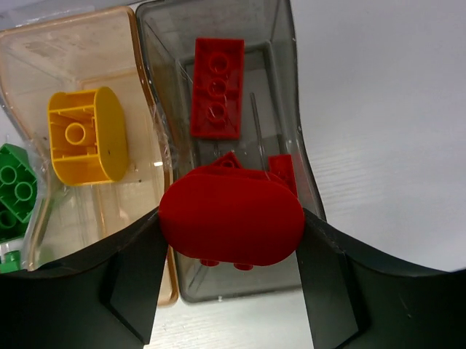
### For the rounded red lego at pixel <231, 217> and the red brick at pixel <217, 87> to be equally far from the camera by moving only the red brick at pixel <217, 87>, should the red brick at pixel <217, 87> go toward the camera or away from the camera?
a: away from the camera
b: toward the camera
b

### Sharing only one half of the picture, left or right, which half would mostly leave out the yellow lego at pixel <87, 134>?
a: right
b: left
a

### Does the yellow lego at pixel <87, 134> sit sideways between the red brick at pixel <217, 87> and the image's right edge?
a: yes
b: no
b

### A scan reads the image's pixels row by row starting from the bottom. Which does it reach first, the red brick at pixel <217, 87> or the rounded red lego at pixel <231, 217>?
a: the red brick
b: the rounded red lego
b

